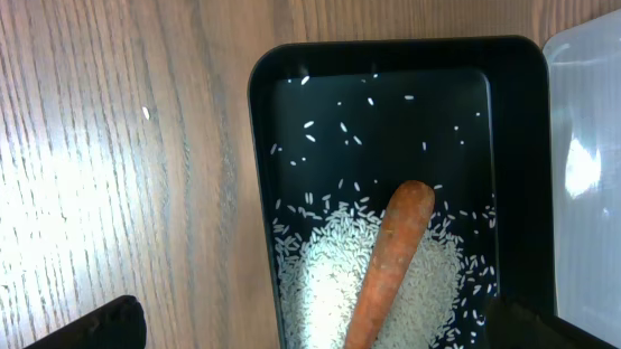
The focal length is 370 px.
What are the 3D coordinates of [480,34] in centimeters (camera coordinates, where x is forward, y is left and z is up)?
(26.3, -12.2, 10.1)

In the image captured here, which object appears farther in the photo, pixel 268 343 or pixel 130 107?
pixel 268 343

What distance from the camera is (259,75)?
0.649 feet

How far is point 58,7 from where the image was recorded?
0.649 ft

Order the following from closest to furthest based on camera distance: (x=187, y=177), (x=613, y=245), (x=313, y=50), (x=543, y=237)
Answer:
(x=313, y=50) < (x=187, y=177) < (x=543, y=237) < (x=613, y=245)

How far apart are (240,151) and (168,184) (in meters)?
0.05

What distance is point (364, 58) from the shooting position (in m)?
0.22

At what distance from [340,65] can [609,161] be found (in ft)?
0.74

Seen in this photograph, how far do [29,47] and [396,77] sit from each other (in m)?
0.21

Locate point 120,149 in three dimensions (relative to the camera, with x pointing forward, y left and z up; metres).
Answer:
(0.209, 0.109, 0.014)

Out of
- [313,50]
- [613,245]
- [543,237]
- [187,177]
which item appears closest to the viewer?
[313,50]

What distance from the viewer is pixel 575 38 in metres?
0.26

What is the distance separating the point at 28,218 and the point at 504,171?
11.93 inches

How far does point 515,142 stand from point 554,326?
0.21 m

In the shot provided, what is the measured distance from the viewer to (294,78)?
22.5 centimetres

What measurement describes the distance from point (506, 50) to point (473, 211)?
0.11 metres

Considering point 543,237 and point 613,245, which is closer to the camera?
point 543,237

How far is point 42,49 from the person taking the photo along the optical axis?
19.7 centimetres

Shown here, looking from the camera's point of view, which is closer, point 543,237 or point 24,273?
point 24,273

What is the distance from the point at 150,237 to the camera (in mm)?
216

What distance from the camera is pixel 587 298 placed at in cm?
27.0

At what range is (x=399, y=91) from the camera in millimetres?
244

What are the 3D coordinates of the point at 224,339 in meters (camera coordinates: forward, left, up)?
(0.230, 0.055, -0.106)
